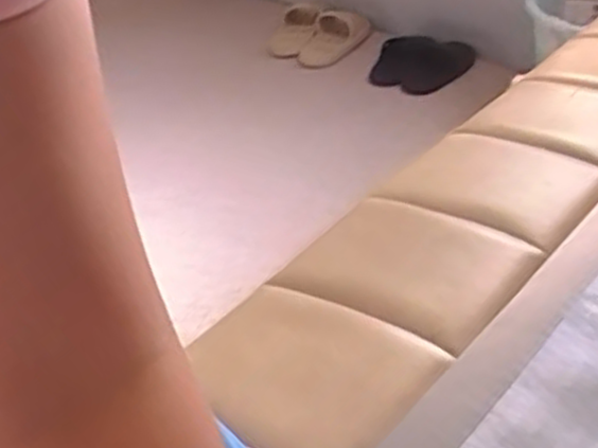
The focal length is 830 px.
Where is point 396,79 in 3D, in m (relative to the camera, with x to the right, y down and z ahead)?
(0.227, -0.337, 1.923)

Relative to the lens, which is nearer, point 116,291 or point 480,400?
point 116,291

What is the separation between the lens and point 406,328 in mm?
668

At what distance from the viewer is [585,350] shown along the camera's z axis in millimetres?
583

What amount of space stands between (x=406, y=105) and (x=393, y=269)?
1.227 metres

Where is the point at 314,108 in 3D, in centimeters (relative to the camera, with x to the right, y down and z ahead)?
(3.6, -26.7, 190.7)

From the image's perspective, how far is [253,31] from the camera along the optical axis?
7.122ft

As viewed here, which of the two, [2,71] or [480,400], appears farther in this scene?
[480,400]

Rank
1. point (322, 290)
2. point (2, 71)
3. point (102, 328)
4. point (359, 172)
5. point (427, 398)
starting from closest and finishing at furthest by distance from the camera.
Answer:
1. point (2, 71)
2. point (102, 328)
3. point (427, 398)
4. point (322, 290)
5. point (359, 172)

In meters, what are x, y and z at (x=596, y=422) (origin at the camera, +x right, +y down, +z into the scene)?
(0.193, 0.129, 0.537)

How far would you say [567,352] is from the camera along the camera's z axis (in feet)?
1.917

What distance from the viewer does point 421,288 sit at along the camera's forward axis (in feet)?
2.277

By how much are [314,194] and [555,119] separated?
0.731 metres

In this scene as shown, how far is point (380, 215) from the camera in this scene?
792 mm

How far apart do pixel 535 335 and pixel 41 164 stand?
0.472 meters

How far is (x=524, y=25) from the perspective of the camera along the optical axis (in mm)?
1847

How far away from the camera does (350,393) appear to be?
621 millimetres

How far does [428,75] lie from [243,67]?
1.514 ft

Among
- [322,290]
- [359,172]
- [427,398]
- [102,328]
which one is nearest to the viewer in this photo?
[102,328]

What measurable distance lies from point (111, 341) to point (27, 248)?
3.9 cm

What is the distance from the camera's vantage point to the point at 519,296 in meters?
0.678

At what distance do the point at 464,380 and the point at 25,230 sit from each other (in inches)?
17.25

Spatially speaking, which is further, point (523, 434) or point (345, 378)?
point (345, 378)
